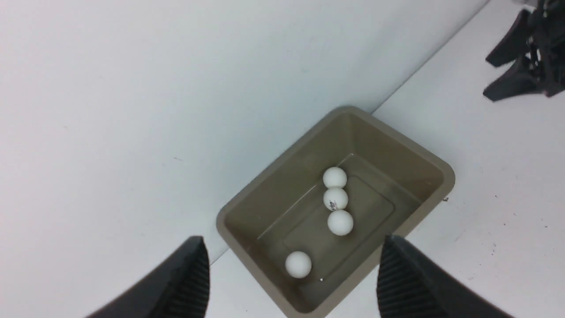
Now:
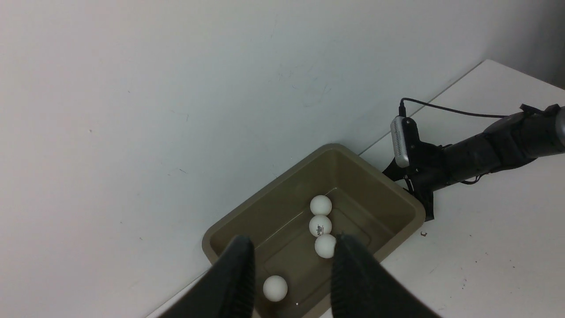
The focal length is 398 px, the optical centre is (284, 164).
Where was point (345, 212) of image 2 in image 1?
[364, 179]
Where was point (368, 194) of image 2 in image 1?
[386, 159]
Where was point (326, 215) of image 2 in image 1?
[342, 187]
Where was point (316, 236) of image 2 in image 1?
[330, 211]
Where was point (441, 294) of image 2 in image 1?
[472, 260]
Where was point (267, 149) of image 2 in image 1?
[275, 120]
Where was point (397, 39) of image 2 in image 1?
out of view
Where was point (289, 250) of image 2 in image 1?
[306, 225]
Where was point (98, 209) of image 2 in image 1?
[98, 204]
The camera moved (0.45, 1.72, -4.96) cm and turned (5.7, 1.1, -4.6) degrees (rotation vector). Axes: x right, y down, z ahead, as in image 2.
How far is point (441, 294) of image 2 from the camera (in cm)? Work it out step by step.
Same point in image 1: (472, 260)
Lens distortion: small
Corrected for the turn = (472, 260) rotated by (-5.7, -1.1, 4.6) degrees = (458, 317)
Disparity in y = 317 - 294 = 23 px
Pixels from centre = 317 - 164 = 153 px
Depth = (focal length * move down - pixels from centre * move ahead) / disparity = (398 * 1.72 - 153 * (-4.96)) / 23 = (684.56 - (-758.88)) / 23 = 1443.44 / 23 = 62.8 cm
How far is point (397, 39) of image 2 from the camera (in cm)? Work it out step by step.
Same point in image 1: out of view, so can't triangulate
Depth by eye ≈ 68.4 cm
